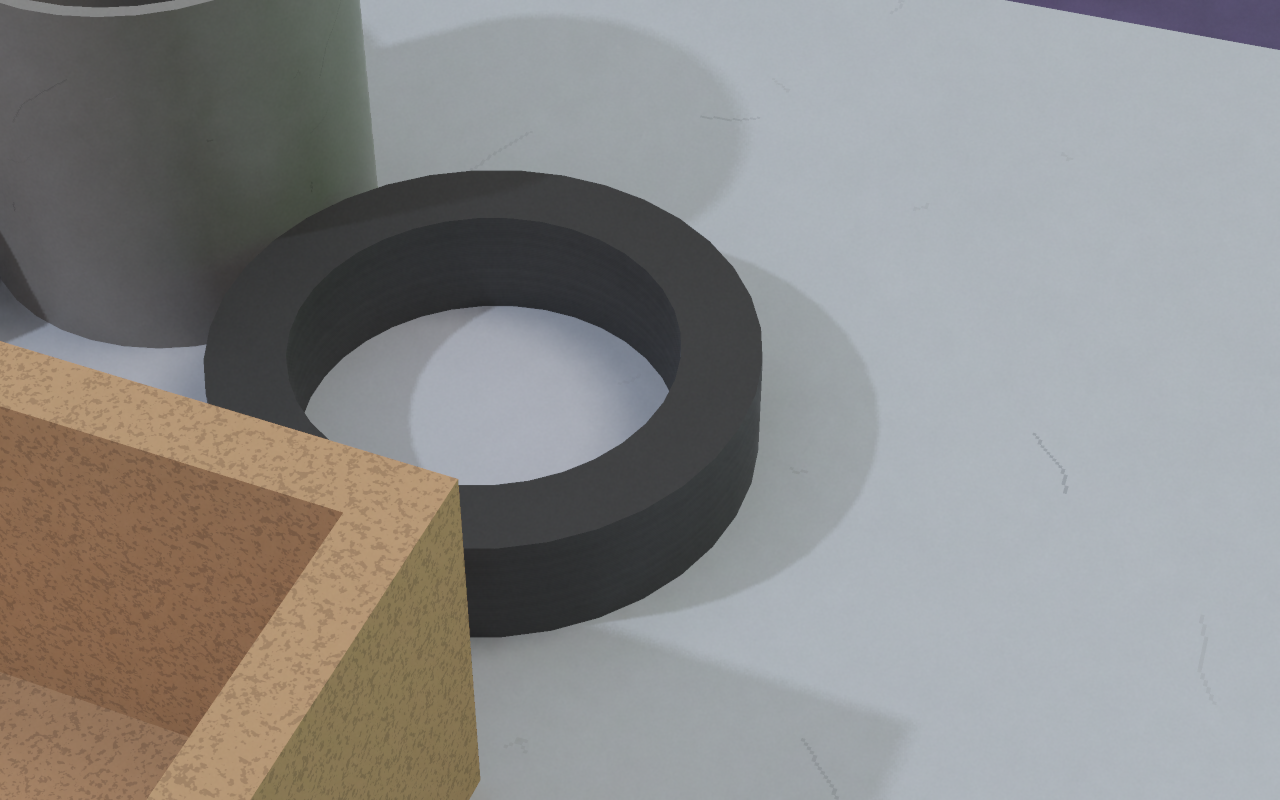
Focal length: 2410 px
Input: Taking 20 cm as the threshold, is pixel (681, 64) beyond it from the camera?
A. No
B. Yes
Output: B. Yes
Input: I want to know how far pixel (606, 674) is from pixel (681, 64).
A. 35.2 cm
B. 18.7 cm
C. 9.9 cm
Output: B. 18.7 cm
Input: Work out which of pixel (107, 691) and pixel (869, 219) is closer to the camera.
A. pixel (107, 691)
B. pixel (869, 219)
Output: A. pixel (107, 691)
